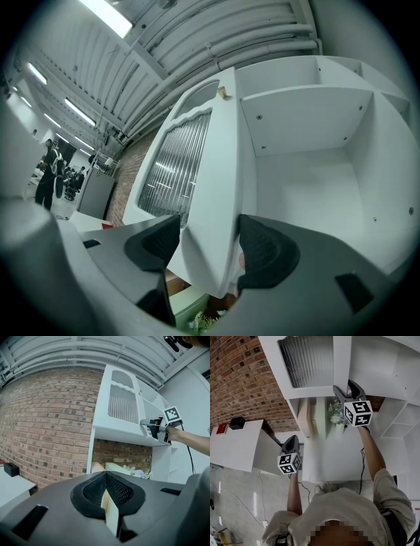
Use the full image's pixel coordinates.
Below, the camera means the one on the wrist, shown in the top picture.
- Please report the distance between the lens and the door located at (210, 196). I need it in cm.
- 11.3 cm
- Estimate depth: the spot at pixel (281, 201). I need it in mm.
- 268 mm
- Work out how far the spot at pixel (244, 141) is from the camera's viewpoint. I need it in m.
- 0.127 m
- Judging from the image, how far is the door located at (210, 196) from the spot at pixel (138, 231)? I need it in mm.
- 80 mm
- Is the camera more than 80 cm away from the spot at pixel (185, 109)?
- no
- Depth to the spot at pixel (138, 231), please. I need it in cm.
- 4.9 cm
